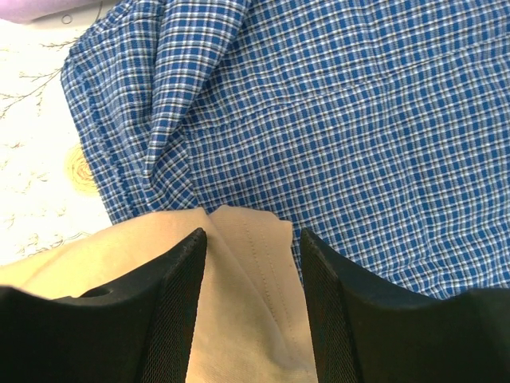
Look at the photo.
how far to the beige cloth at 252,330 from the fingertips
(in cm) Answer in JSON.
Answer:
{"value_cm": 5.8}
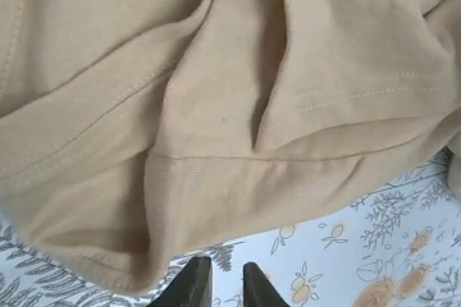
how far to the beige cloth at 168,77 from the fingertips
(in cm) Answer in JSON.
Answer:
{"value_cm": 6.9}
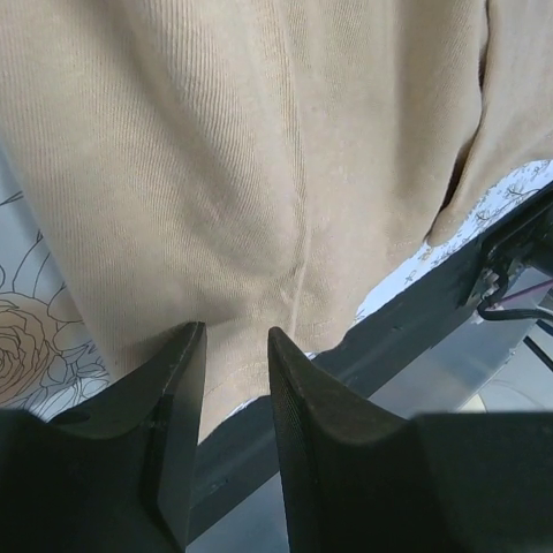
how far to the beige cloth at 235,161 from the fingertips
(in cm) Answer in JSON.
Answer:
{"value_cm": 6.1}
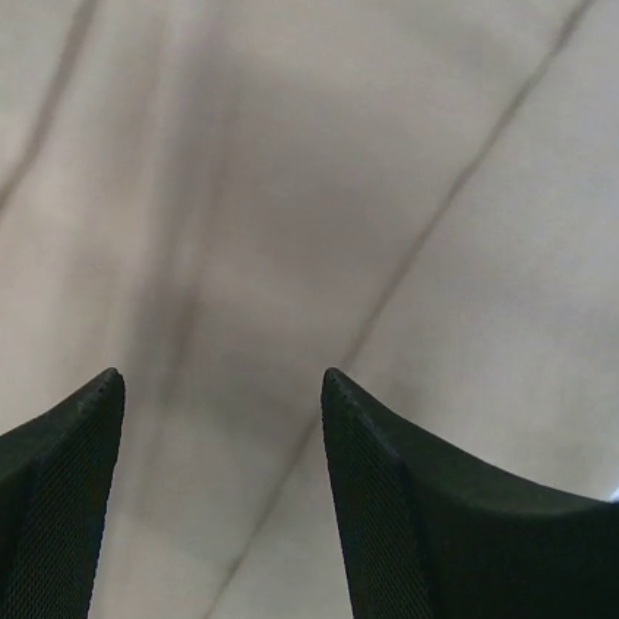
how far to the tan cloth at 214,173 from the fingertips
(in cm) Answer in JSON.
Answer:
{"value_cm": 6.3}
